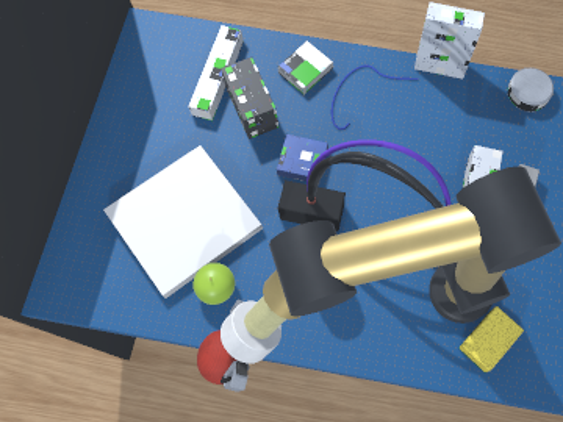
the box at pixel <448, 39> distance from lens - 1.18 meters
nearer to lens (the point at <272, 25> / the point at <225, 239>) - the point at <225, 239>
the can at pixel <530, 89> depth (from camera) - 1.23 meters
line length the box at pixel <448, 39> to the point at <272, 25> - 1.07 meters
